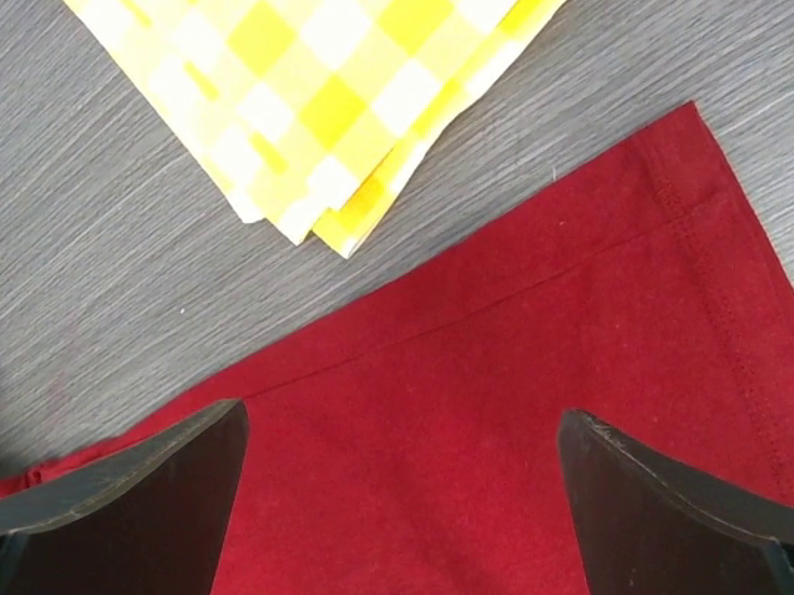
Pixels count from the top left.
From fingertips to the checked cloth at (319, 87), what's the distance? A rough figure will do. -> The fingertips are 7 inches from the checked cloth at (319, 87).
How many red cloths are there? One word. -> One
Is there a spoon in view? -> No, there isn't.
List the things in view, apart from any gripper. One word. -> Cloths
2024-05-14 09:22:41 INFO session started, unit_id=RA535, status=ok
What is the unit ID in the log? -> The unit ID is RA535.
